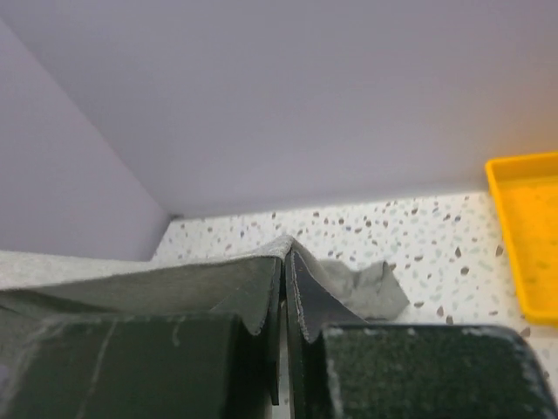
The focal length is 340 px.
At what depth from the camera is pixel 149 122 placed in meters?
0.87

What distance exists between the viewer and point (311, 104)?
0.74 metres

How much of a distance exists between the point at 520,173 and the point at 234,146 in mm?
667

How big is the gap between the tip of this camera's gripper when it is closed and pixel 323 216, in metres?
0.77

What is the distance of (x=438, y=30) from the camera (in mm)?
585

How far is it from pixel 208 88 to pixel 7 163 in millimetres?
458

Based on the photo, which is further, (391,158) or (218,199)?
(218,199)

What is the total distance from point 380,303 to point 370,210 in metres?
0.25

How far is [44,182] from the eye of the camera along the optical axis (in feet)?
2.60

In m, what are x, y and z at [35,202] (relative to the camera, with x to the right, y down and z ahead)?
(-0.571, -0.029, 0.772)

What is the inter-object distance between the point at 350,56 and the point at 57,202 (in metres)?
0.74

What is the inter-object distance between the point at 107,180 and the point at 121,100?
0.24 m

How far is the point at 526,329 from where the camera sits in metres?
0.57

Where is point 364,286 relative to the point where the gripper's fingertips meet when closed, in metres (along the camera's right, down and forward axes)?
(0.169, 0.135, 0.580)

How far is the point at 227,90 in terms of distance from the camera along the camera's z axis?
75.7 centimetres

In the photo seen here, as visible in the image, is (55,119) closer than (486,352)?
No

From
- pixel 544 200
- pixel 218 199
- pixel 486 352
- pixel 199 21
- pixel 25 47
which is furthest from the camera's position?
pixel 218 199

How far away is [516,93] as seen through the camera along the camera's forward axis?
0.64 m

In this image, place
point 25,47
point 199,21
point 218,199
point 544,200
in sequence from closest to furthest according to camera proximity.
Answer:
point 199,21 → point 544,200 → point 25,47 → point 218,199

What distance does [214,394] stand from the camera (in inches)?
1.22

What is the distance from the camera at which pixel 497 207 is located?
68.1 centimetres

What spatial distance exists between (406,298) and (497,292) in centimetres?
16.1

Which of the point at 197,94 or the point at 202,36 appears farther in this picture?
the point at 197,94

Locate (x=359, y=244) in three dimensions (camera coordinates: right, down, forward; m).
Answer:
(0.173, 0.070, 0.807)

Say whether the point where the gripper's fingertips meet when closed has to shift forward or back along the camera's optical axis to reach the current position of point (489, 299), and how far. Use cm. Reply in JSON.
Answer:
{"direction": "forward", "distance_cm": 47.3}

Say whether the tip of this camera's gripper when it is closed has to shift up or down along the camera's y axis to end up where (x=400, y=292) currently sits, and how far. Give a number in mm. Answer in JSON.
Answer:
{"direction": "down", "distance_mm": 139}

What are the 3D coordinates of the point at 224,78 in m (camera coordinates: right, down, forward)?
(-0.132, -0.294, 0.735)
